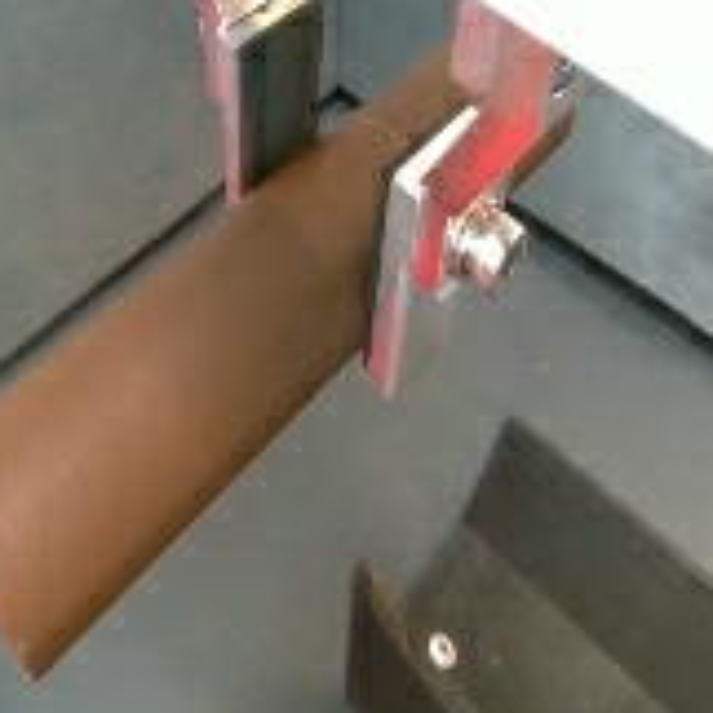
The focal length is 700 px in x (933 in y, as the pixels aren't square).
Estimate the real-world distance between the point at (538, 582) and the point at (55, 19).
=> 31.3 centimeters
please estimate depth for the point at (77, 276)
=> 35.8 centimeters
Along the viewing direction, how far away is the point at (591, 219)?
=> 39.0 centimeters
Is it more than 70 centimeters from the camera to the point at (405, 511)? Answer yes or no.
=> no
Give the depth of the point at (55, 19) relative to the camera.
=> 35.4 centimeters
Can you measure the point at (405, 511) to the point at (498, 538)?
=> 4.1 centimeters
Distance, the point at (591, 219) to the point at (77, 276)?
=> 27.6 centimeters
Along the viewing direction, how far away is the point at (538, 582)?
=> 28.7 centimeters
